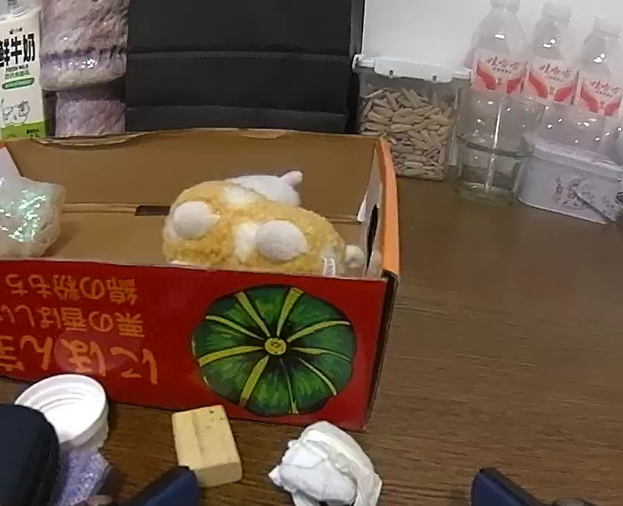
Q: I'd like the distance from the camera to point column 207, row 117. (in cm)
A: That's 53.8 centimetres.
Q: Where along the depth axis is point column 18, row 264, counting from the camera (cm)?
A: Maybe 17.2 centimetres.
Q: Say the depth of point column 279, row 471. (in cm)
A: Point column 279, row 471 sits about 15.0 centimetres away.
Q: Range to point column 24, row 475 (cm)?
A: That's 11.9 centimetres.
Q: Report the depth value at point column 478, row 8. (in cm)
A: Estimated at 53.6 centimetres.
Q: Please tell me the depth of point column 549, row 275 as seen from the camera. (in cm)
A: Roughly 34.2 centimetres.
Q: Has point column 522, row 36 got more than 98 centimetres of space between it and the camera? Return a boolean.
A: false
